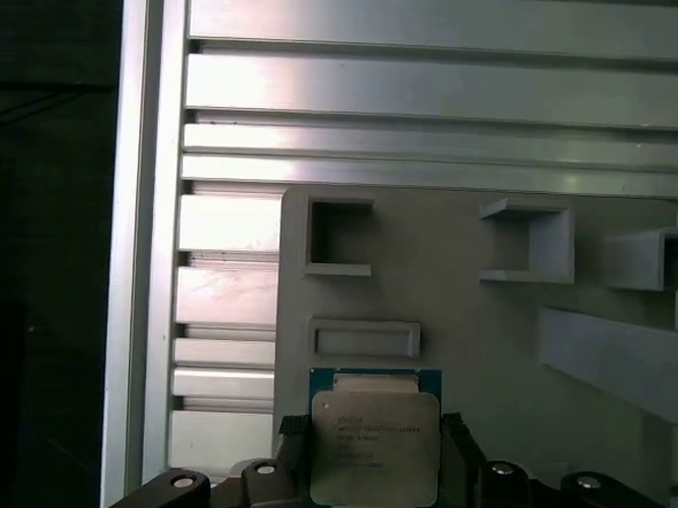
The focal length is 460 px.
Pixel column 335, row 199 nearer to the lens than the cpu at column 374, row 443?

no

